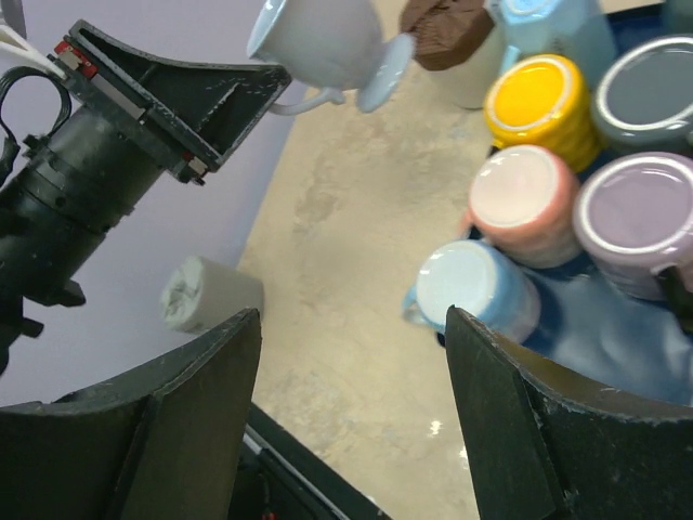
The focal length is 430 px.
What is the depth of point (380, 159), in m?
0.579
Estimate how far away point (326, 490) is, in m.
0.482
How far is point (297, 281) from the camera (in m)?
0.618
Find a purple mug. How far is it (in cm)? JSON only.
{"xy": [639, 217], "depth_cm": 27.7}
